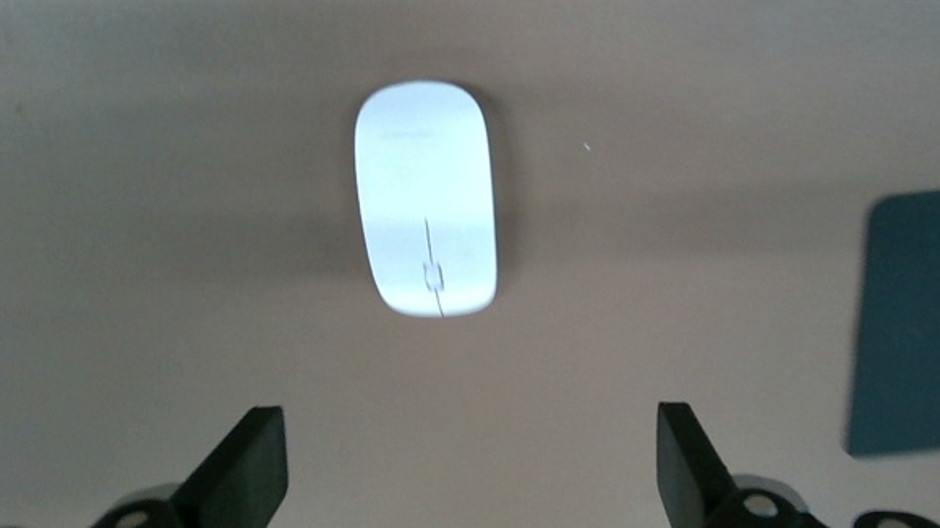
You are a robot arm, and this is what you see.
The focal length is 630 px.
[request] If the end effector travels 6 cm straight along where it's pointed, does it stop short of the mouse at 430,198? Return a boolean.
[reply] true
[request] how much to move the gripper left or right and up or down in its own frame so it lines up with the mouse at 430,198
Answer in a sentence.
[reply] To center the mouse at 430,198 on the tool axis, the gripper moves 2.6 cm to the left and 4.4 cm up.
